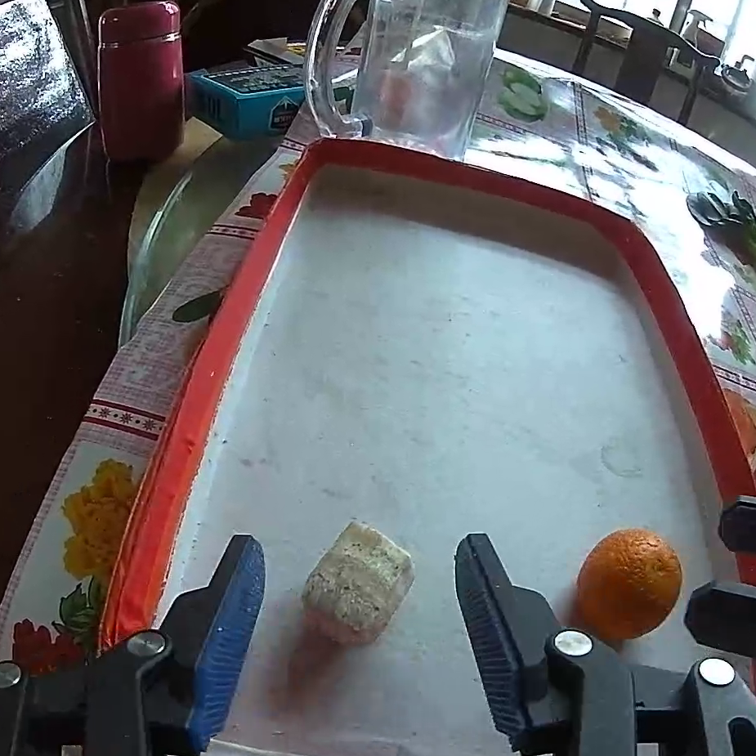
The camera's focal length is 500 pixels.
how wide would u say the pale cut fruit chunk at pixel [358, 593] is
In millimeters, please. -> It's about 23 mm across.
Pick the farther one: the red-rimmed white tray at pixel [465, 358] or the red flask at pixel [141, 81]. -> The red flask sits farther back.
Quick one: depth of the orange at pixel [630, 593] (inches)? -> Estimated at 4.9 in.
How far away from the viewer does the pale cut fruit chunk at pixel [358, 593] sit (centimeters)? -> It's about 11.7 cm away.
